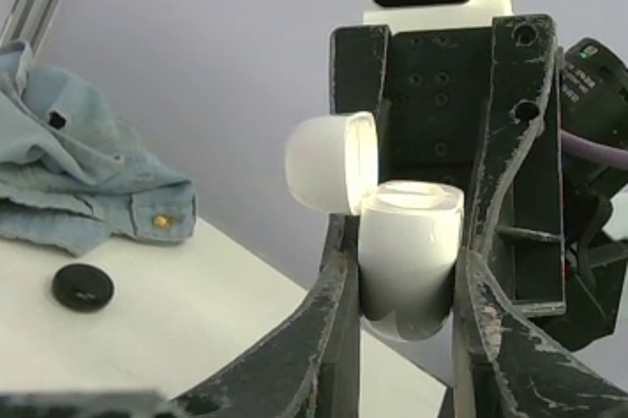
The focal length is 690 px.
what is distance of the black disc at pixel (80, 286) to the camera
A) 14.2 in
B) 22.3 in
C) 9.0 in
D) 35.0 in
B) 22.3 in
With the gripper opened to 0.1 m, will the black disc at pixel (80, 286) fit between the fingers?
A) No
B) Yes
B) Yes
